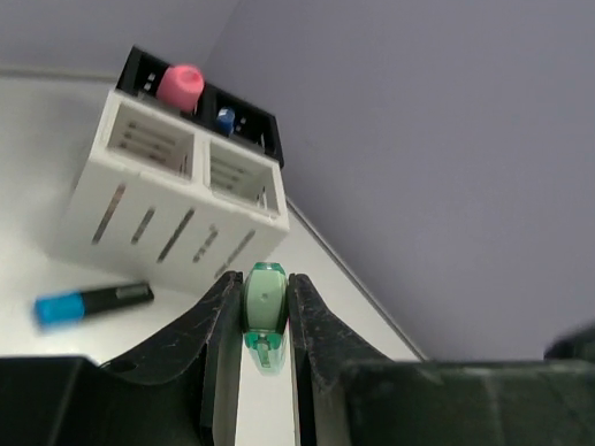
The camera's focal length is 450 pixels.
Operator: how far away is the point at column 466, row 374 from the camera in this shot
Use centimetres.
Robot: 3.4 cm
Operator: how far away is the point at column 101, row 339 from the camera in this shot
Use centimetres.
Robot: 38.0 cm
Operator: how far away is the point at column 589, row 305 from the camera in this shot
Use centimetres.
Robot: 54.7 cm
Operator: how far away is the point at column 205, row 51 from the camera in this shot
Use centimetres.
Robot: 79.2 cm
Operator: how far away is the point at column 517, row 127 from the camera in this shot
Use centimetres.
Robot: 55.8 cm
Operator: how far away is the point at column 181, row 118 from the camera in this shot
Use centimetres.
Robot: 44.2 cm
